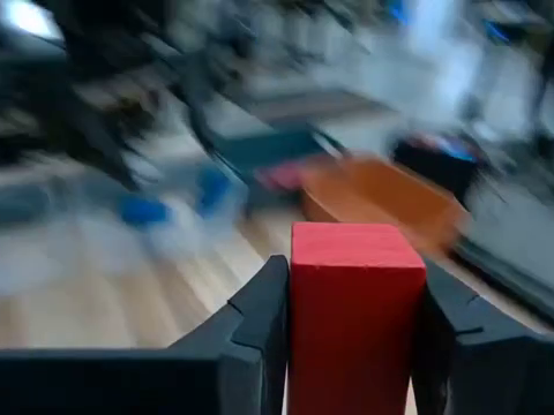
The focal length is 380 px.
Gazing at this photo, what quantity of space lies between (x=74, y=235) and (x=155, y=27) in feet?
1.181

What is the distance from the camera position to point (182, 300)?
43.3 cm

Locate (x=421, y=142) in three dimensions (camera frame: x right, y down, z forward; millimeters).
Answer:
(836, -375, 2128)

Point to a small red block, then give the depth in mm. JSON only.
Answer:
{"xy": [357, 311], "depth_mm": 85}

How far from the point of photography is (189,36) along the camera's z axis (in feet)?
0.856

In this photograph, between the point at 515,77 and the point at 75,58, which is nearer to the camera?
the point at 75,58

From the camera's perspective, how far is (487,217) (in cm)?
225.1

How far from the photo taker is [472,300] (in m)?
0.073

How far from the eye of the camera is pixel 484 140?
10.258 ft

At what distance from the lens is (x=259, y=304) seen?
7.5cm

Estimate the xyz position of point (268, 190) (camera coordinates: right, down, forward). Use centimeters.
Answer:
(-1.2, -2.4, 55.2)

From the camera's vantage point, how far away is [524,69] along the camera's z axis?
9.615ft

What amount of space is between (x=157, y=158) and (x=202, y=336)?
542 millimetres

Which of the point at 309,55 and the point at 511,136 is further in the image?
the point at 309,55

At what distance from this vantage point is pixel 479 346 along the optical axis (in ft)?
0.183

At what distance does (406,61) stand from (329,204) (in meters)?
4.849

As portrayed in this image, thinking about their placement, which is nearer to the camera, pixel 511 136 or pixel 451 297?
pixel 451 297

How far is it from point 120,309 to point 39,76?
26.4 cm
